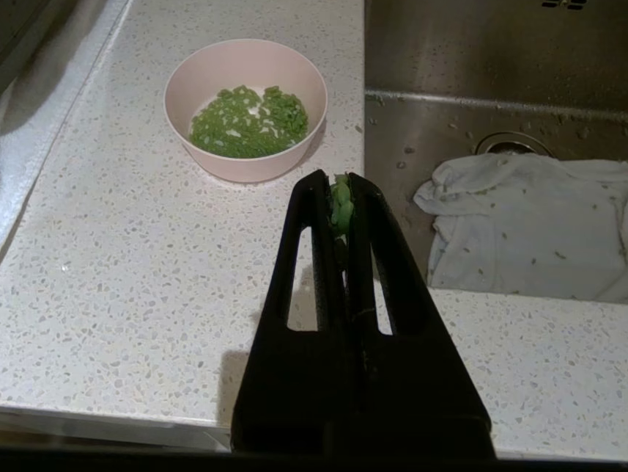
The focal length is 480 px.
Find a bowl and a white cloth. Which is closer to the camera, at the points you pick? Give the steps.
Bowl: pixel (256, 63), depth: about 37.8 cm
White cloth: pixel (558, 228), depth: about 55.3 cm
Compare the depths: 37.8 < 55.3
Answer: bowl
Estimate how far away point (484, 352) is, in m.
0.289
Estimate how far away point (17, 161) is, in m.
0.348
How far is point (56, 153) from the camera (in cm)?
35.5
